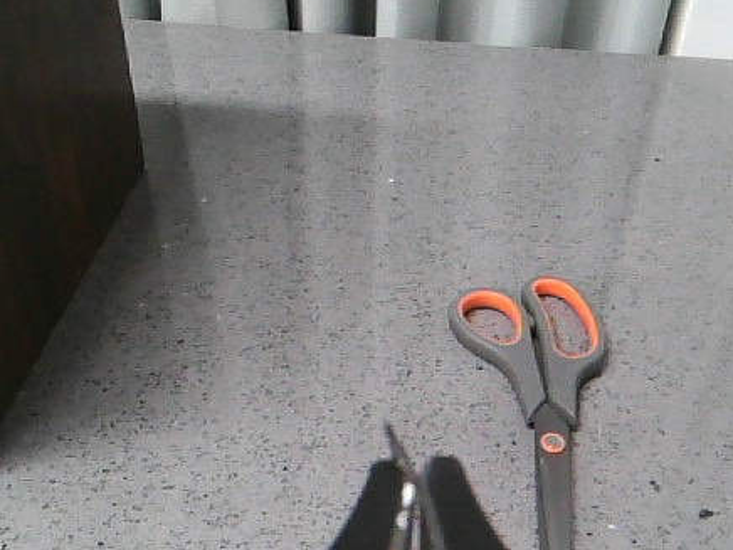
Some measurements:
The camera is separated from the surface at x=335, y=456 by 35 cm.
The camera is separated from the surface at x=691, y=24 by 69 cm.
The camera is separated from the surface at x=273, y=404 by 38 cm.
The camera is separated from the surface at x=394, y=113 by 61 cm.
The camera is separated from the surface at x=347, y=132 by 59 cm.
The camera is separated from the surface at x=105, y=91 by 46 cm.
